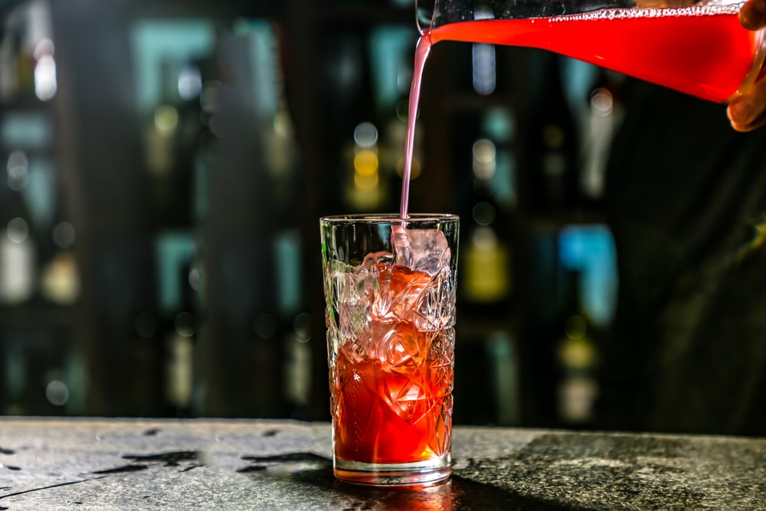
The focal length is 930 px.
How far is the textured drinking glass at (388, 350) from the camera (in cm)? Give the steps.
Edge pixels: (388, 214), (388, 486)
True size ≈ 24.2 cm
Apparent size = 486 - 214 = 272 px
Distance = focal length * true size / apparent size = 930 * 24.2 / 272 = 82.7 cm
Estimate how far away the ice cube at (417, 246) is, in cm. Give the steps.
Edge pixels: (392, 250), (450, 250)
True size ≈ 5.1 cm
Apparent size = 450 - 392 = 58 px
Distance = focal length * true size / apparent size = 930 * 5.1 / 58 = 81.8 cm
